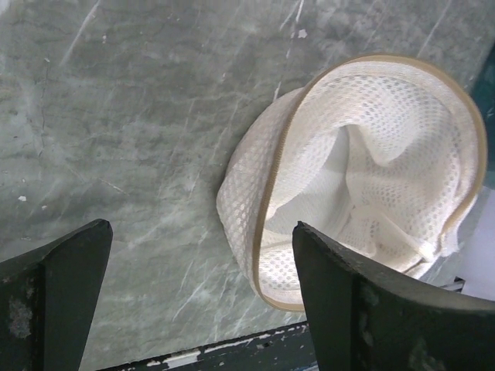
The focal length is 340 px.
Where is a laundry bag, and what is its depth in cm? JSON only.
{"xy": [357, 161], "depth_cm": 29.4}
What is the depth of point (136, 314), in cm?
22.7
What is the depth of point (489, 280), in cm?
63.7
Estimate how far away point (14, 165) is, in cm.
15.9
